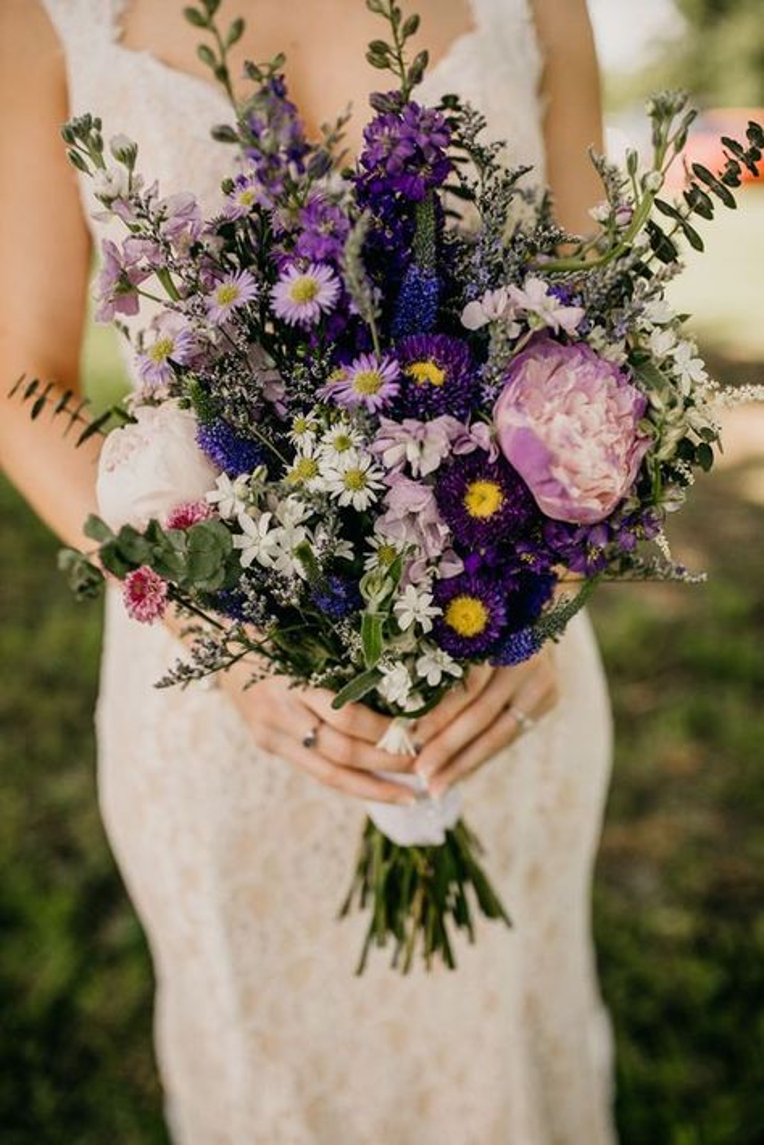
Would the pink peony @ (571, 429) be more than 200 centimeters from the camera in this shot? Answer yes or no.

no

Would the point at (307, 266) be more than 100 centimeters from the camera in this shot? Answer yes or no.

no

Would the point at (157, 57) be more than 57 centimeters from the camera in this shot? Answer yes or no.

yes

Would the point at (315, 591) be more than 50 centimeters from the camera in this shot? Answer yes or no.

yes

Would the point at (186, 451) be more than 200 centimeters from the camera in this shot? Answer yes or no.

no

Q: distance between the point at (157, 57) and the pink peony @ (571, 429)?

54.3 centimeters

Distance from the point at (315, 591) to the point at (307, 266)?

17.8 centimeters

